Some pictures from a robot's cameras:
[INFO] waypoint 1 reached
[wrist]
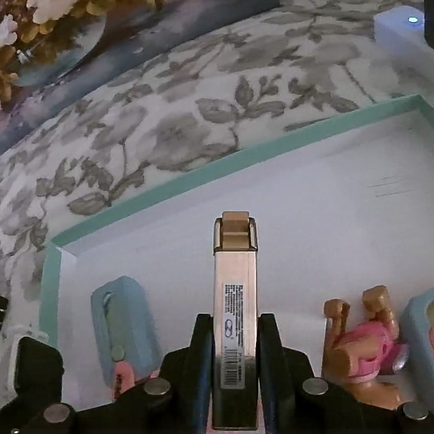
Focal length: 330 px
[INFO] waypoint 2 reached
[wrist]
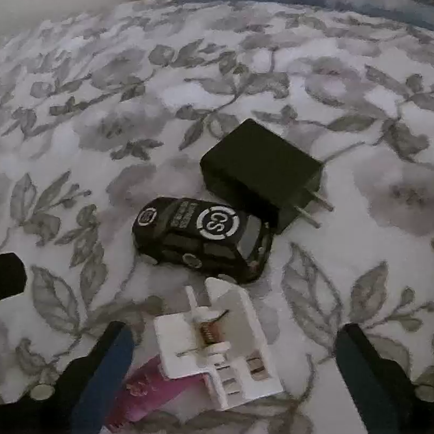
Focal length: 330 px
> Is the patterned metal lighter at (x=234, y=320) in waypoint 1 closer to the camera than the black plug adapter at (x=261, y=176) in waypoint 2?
yes
